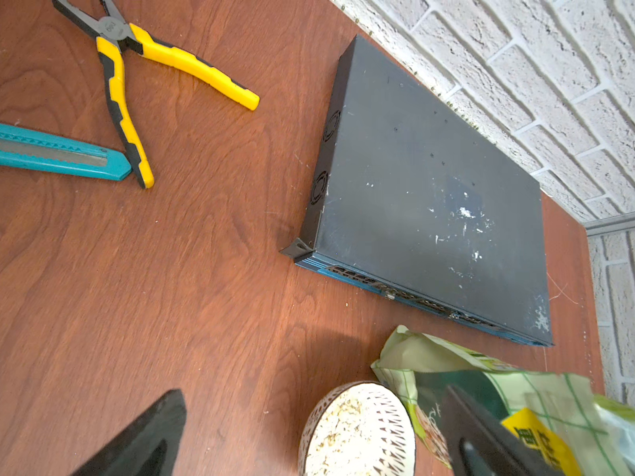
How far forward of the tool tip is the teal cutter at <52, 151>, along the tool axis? 0.148 m ahead.
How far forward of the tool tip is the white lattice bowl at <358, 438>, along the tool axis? 0.083 m ahead.
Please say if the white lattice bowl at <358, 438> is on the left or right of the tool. Right for the white lattice bowl at <358, 438>.
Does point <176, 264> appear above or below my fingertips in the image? In the image, point <176, 264> is above the fingertips.
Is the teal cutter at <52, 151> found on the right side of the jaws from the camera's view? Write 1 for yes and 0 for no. 0
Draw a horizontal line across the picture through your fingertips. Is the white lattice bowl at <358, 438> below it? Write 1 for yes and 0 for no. 1.
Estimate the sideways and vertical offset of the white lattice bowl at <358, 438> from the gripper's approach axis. It's 0.041 m to the right and 0.174 m down in the gripper's frame.
